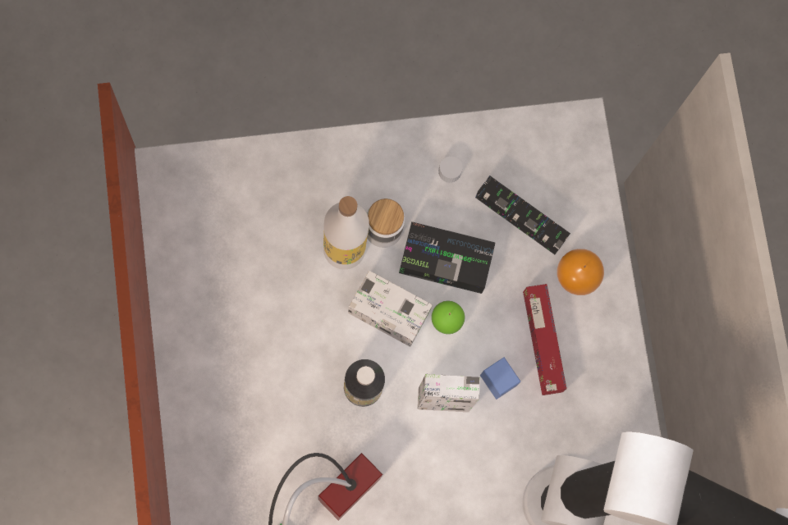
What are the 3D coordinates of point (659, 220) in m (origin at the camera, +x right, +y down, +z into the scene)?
(0.572, -0.091, 3.121)

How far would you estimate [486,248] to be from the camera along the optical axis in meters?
2.579

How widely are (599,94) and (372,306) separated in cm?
115.2

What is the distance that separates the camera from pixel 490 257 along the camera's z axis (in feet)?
8.449

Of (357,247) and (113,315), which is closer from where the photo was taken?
(357,247)

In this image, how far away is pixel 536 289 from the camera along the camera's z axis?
2571 mm

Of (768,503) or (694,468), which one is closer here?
(768,503)

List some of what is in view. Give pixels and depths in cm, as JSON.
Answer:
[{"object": "bottle", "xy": [364, 382], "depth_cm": 242.1}]

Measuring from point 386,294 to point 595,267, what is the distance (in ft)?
1.225

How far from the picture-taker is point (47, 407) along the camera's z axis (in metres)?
3.204

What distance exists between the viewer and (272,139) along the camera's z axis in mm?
2657

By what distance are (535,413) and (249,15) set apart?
1.355 metres

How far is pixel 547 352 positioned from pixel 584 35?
117.7cm

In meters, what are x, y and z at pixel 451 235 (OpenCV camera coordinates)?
(0.102, -0.048, 2.581)

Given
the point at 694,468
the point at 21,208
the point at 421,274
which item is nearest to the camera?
the point at 421,274

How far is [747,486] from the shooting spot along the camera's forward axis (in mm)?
2724

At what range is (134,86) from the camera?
11.101ft

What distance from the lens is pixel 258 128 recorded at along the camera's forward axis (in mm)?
3376
